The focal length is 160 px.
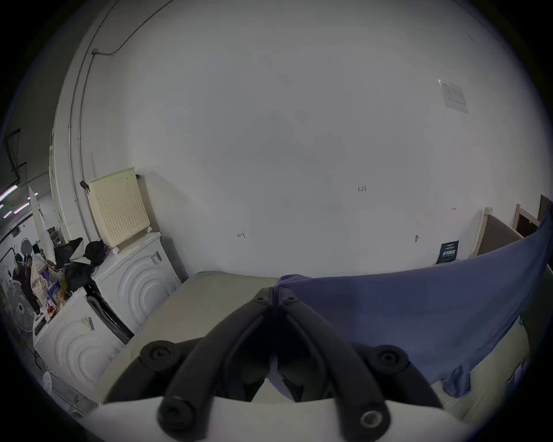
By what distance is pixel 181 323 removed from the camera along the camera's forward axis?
618mm

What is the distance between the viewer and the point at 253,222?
33.44 inches

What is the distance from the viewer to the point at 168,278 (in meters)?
0.958

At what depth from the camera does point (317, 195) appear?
0.719 meters

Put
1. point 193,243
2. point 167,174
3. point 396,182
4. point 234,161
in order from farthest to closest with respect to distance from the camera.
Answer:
point 193,243 → point 167,174 → point 234,161 → point 396,182

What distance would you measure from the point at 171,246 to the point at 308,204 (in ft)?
3.588

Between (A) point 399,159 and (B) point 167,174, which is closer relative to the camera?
(A) point 399,159

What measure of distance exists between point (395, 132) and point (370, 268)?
70.1cm

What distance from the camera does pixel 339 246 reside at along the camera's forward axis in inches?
30.73

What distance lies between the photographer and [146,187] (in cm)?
97.7

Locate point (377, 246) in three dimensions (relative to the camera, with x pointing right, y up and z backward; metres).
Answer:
(0.517, -0.128, -0.730)

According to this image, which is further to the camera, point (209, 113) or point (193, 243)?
point (193, 243)

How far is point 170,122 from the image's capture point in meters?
0.737

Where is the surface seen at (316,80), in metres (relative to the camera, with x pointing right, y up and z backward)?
(0.173, 0.610, -0.518)

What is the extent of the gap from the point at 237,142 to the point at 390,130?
0.706 metres

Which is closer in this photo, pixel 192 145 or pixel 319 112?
pixel 319 112

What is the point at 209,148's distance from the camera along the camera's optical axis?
751 millimetres

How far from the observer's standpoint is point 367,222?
702mm

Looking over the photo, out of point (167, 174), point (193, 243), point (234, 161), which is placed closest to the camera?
point (234, 161)

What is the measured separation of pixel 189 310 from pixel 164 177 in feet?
2.750

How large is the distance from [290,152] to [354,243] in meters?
0.534

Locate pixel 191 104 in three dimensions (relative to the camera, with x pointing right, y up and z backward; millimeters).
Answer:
(-475, 651, -674)

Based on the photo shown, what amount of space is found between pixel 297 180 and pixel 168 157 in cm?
81.0
